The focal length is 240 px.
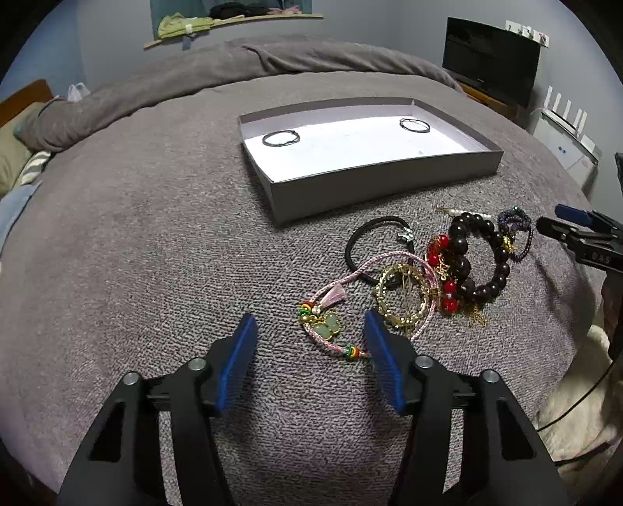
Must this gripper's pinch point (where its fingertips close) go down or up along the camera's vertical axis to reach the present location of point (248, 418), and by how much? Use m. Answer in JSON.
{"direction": "down", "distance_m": 0.054}

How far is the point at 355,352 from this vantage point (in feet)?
0.396

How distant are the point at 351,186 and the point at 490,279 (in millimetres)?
138

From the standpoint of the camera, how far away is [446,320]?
143 mm

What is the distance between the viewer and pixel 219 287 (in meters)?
0.144

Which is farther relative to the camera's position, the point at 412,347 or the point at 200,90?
the point at 200,90

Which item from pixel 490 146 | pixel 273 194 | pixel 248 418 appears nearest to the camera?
pixel 248 418

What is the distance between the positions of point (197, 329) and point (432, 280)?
5.86 inches

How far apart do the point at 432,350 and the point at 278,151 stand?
24.7 cm

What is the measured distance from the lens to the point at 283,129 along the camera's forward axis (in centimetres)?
29.3

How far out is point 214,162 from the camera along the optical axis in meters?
0.257

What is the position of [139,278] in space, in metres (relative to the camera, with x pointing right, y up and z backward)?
(-0.134, -0.017, -0.151)

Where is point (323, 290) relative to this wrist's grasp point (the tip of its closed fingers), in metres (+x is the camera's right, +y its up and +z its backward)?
(0.007, 0.016, -0.006)

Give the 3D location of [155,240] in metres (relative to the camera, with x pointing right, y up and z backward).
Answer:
(-0.138, 0.015, -0.179)

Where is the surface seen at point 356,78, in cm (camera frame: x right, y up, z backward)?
(12.9, 50.5, -53.5)

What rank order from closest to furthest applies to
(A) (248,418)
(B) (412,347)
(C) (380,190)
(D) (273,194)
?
(B) (412,347)
(A) (248,418)
(D) (273,194)
(C) (380,190)

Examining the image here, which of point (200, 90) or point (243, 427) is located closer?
point (243, 427)

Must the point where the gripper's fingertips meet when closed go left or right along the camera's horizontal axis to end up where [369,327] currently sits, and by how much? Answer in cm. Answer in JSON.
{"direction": "right", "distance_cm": 2.8}

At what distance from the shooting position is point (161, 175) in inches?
9.97

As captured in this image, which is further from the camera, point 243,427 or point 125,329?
point 125,329

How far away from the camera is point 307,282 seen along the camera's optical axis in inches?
5.66

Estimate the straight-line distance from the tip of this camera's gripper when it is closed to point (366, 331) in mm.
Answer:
33

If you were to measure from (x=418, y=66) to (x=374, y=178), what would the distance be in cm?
87.5

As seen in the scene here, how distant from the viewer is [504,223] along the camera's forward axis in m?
0.185

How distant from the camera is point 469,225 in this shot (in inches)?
6.46

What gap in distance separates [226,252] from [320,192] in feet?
0.259

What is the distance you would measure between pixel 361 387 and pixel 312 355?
34mm
